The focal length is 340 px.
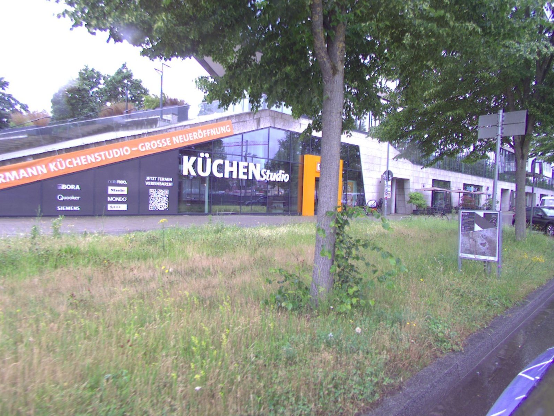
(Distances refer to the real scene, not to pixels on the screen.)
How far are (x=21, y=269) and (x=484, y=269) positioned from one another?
8136 mm

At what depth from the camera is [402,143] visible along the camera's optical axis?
1424cm

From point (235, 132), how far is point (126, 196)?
23.3ft

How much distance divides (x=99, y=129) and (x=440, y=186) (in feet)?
111

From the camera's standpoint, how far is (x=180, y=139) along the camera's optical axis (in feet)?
56.9

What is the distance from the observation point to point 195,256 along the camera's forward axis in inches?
254

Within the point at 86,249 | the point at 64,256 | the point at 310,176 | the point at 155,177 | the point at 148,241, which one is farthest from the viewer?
the point at 310,176

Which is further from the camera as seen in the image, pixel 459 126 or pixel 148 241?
pixel 459 126

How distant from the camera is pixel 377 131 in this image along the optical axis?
12.8 meters

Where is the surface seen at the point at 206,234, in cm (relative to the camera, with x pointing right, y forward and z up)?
(-189, 911, -67)

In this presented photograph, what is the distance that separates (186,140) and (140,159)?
2.64 m

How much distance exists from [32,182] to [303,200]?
15.6m

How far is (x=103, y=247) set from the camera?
6147mm

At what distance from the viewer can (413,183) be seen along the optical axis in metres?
35.2

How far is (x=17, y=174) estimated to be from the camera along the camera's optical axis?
42.2ft

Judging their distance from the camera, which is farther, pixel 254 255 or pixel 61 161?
pixel 61 161

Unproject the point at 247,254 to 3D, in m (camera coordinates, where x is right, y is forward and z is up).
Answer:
(-0.60, 6.79, -0.90)

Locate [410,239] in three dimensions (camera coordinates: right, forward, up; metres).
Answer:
(3.75, 9.99, -0.86)

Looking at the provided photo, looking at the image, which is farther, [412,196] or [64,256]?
[412,196]

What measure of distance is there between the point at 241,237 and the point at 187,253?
2600 mm

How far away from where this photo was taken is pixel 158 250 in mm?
6954

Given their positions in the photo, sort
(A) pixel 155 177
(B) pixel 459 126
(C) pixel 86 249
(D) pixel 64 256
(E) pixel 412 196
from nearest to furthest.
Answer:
1. (D) pixel 64 256
2. (C) pixel 86 249
3. (B) pixel 459 126
4. (A) pixel 155 177
5. (E) pixel 412 196

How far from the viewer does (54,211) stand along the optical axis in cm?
1382
